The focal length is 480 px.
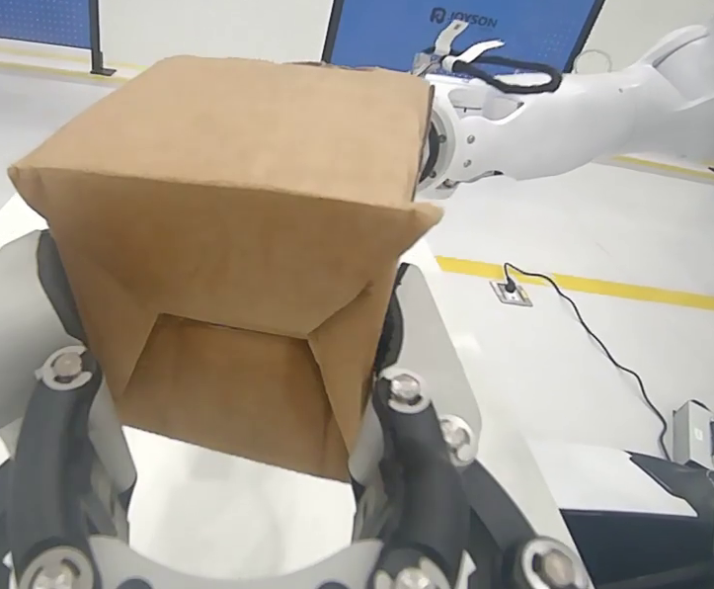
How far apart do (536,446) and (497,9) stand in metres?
2.801

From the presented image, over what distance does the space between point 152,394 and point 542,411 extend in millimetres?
1494

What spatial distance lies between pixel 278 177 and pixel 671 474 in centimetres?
100.6

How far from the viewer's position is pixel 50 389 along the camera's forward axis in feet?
0.245

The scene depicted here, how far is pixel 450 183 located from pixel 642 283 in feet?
6.914

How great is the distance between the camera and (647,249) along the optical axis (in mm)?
2481

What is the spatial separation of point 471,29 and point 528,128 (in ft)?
9.694

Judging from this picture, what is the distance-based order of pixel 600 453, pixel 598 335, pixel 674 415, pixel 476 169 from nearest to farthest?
pixel 476 169 < pixel 600 453 < pixel 674 415 < pixel 598 335

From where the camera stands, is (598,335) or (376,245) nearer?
(376,245)

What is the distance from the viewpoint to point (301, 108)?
0.105 m

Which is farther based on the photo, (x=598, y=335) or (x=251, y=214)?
(x=598, y=335)

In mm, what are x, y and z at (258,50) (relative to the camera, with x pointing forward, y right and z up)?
(2769, -579, 1495)

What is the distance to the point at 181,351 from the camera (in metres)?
0.120

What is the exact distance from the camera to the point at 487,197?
253.1 cm

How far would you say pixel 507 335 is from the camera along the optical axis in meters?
1.696

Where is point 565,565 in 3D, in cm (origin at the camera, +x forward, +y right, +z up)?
(8.0, 3.1, -4.1)

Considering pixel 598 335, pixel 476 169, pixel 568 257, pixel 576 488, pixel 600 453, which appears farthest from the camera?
pixel 568 257

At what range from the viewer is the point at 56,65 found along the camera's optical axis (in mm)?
2544

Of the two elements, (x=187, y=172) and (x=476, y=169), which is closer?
(x=187, y=172)

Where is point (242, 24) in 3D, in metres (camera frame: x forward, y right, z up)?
(2.643, -0.649, 1.606)

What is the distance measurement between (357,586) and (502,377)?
1.542 metres

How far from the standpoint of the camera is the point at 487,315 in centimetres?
175.4

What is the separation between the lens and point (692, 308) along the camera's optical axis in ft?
7.080
